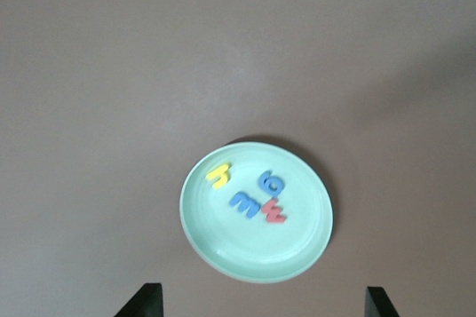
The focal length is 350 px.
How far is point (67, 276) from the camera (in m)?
0.55
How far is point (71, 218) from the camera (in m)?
0.51
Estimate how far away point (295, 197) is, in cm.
44.9
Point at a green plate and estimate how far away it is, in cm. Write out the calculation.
Position in the image: (249, 249)
Opposite edges: (180, 212), (332, 212)
Size in the image = 332 - 180 = 152 px
Real size ~ 19.9 cm
Depth = focal length * real size / size in the image = 350 * 19.9 / 152 = 45.8 cm
